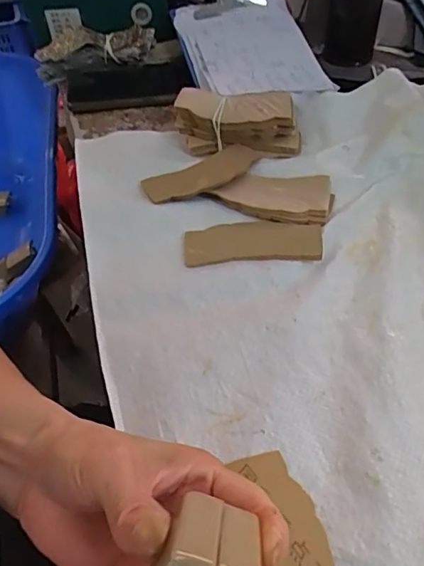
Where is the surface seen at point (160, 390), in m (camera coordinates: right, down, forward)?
(-0.033, 0.070, 0.314)

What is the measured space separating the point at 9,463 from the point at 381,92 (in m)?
0.496

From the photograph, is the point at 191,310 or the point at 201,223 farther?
the point at 201,223

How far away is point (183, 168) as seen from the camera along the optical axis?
0.472 m

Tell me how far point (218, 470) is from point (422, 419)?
146 millimetres

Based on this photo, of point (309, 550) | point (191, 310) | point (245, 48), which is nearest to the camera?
point (309, 550)

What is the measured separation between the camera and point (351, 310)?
35.1 cm

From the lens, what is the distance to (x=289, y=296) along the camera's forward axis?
358 mm

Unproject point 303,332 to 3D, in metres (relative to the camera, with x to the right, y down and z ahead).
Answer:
(0.065, 0.035, 0.336)

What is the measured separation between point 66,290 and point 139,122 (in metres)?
0.823

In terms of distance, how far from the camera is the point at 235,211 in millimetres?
427

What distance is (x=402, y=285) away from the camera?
36.4 centimetres

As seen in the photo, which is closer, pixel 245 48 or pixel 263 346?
pixel 263 346

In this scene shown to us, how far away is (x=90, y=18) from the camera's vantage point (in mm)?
599

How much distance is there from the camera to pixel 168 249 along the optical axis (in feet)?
1.308

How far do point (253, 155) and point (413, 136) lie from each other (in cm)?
15.7

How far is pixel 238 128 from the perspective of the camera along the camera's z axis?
46.6 centimetres

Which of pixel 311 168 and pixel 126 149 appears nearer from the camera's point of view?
pixel 311 168

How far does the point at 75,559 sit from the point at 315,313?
213 millimetres

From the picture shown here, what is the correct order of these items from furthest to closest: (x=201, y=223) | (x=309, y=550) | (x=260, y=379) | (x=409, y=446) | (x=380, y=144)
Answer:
(x=380, y=144)
(x=201, y=223)
(x=260, y=379)
(x=409, y=446)
(x=309, y=550)

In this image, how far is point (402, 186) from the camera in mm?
444

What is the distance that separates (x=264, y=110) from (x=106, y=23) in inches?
10.48

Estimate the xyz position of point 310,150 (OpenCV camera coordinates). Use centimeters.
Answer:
(9.7, -12.9, 46.7)
